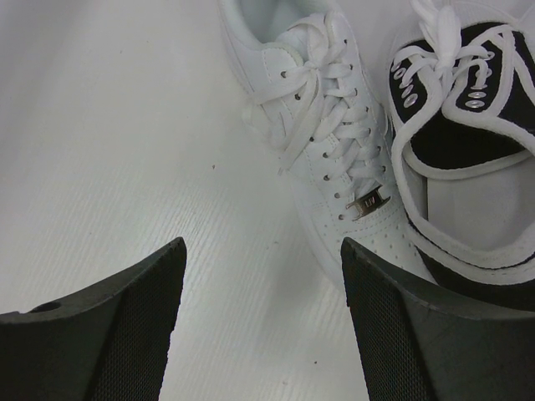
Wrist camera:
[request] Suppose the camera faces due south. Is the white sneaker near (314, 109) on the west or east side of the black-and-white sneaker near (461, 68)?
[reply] East
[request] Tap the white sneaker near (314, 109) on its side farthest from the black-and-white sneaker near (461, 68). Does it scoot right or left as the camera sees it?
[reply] Right
